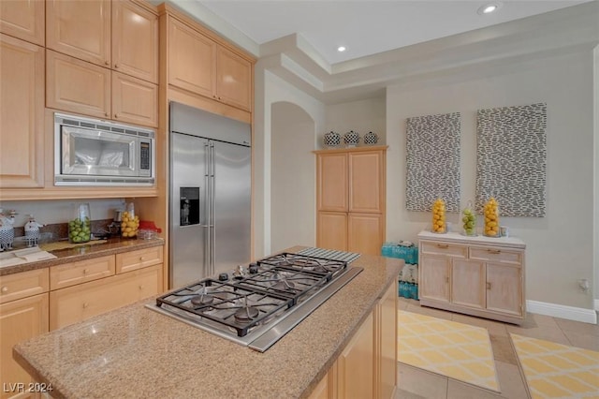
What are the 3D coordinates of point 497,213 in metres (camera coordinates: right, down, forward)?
(2.33, 0.16, 3.22)

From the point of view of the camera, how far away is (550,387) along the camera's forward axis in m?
1.98

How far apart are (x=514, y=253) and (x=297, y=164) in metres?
3.26

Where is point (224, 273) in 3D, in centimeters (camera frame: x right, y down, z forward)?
(-39, 38, 140)

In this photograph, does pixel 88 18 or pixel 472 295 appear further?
pixel 472 295

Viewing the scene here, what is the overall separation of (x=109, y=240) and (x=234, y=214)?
1.19m

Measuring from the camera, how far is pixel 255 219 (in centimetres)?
338

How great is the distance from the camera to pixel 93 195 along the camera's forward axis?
2.10 meters

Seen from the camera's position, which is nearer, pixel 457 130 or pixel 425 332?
pixel 425 332

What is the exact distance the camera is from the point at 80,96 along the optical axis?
2.02 m

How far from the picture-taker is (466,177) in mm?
3518

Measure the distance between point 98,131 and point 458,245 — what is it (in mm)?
3688

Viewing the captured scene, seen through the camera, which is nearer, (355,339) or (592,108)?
(355,339)

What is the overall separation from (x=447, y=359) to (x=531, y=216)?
2.01 meters

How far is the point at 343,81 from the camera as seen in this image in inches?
158

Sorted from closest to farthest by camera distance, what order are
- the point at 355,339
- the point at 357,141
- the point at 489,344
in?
1. the point at 355,339
2. the point at 489,344
3. the point at 357,141

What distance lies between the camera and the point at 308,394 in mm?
681

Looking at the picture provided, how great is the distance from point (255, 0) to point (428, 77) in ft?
7.92

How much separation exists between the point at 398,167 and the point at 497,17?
6.26 feet

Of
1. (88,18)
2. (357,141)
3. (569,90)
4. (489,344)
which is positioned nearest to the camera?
(88,18)

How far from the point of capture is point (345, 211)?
435cm

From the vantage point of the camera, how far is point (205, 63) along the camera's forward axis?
9.09 feet

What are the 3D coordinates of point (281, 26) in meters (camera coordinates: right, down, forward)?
(-0.19, -1.83, 2.90)
